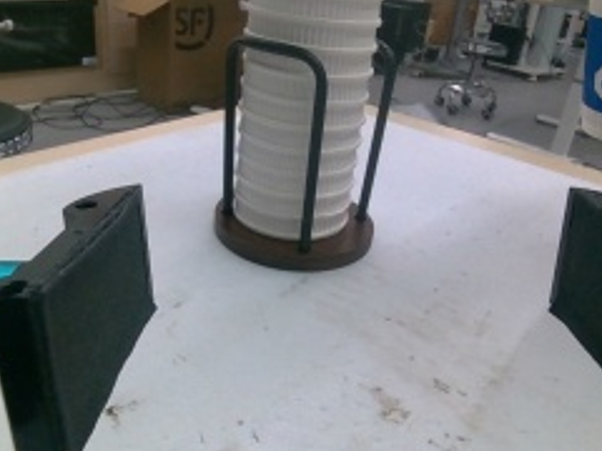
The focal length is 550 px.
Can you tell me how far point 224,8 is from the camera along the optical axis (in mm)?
2541

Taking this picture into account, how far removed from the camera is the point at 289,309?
0.972ft

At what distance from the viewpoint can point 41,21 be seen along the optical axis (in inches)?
95.88

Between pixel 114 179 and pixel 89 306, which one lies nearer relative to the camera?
pixel 89 306

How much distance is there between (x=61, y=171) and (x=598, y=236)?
0.41 m

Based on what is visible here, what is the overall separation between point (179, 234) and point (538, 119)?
132.35 inches

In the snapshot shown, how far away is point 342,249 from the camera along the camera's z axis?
0.34 metres

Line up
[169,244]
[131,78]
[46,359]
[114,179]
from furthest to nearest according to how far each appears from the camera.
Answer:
[131,78] → [114,179] → [169,244] → [46,359]

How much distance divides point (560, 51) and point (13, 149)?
4.35m

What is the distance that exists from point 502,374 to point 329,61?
18.3cm

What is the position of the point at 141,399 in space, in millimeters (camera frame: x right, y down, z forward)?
(-66, 73, 229)

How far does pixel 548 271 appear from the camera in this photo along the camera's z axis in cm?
36.4

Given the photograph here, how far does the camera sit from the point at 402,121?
65.5 centimetres

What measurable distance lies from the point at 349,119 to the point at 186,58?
7.917 feet

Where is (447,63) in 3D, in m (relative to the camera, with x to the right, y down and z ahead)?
(1.086, -1.197, 3.986)

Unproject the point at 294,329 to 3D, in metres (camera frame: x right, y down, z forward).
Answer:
(-0.003, 0.053, 0.281)

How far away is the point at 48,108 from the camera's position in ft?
8.12

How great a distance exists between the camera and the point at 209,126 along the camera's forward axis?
55.6 cm

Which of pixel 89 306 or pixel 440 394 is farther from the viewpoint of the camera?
pixel 440 394

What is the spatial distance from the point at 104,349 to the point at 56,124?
8.164 feet

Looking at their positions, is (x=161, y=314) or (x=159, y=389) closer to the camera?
(x=159, y=389)

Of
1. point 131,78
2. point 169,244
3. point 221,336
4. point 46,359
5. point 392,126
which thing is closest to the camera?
point 46,359

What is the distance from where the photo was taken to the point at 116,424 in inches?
8.53
